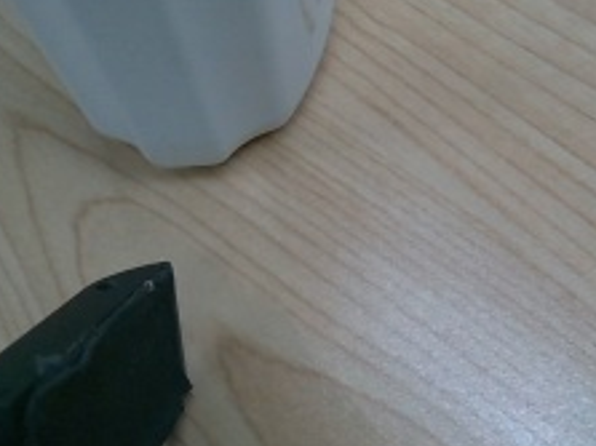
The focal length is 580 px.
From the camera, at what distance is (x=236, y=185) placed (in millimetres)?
122

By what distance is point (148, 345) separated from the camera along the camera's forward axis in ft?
0.26

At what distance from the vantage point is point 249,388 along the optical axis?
0.10m

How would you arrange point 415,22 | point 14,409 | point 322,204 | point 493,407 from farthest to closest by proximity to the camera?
1. point 415,22
2. point 322,204
3. point 493,407
4. point 14,409

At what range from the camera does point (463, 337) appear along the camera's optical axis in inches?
3.87

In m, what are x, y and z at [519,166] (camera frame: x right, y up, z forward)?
(0.045, 0.012, 0.114)

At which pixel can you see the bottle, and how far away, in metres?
[164,44], 0.098 metres

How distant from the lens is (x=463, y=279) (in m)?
0.10

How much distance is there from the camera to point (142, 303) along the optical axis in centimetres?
7.9

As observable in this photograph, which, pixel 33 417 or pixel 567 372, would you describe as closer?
pixel 33 417

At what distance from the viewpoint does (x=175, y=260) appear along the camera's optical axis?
115mm

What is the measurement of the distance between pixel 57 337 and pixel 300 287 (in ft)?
0.16

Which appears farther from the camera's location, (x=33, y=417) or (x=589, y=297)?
(x=589, y=297)

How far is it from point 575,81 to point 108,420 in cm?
11.2

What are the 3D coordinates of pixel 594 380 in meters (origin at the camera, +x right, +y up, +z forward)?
(0.050, -0.027, 0.091)

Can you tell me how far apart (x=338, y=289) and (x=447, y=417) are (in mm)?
30

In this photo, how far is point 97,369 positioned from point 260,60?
2.42 inches

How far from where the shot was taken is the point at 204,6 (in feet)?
0.31
